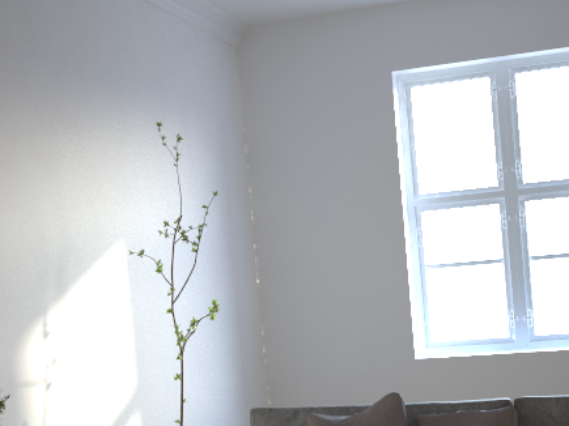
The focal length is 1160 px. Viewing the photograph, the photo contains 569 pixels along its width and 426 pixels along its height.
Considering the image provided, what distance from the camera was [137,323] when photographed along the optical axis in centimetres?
520

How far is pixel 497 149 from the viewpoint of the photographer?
7.08 m

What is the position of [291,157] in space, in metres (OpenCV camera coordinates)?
(0.04, -0.33, 7.16)

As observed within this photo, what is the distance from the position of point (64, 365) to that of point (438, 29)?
3.49 metres

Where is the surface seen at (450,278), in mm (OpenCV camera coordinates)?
(1011, 407, 7164)

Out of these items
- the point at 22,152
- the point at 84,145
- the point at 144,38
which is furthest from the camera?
the point at 144,38

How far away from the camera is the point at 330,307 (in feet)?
23.2

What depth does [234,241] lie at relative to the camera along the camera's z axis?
6812 mm

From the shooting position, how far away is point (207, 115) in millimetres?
6529

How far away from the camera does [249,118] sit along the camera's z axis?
722 cm

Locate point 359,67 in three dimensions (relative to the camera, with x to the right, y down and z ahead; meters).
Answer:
(0.44, -0.86, 7.06)

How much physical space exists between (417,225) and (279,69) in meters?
1.27

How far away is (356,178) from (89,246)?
2.62 m

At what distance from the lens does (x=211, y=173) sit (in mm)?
6495

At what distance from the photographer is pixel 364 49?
7.06m

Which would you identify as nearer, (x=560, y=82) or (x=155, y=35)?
(x=155, y=35)

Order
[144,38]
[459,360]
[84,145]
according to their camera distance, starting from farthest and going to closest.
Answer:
[459,360] → [144,38] → [84,145]

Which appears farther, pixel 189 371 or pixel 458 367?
pixel 458 367

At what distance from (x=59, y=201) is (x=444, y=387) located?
319 centimetres

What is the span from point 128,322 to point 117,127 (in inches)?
34.4

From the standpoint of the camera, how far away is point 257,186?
23.6 feet

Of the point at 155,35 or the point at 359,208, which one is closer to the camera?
the point at 155,35

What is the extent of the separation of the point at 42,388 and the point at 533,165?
3.81 m
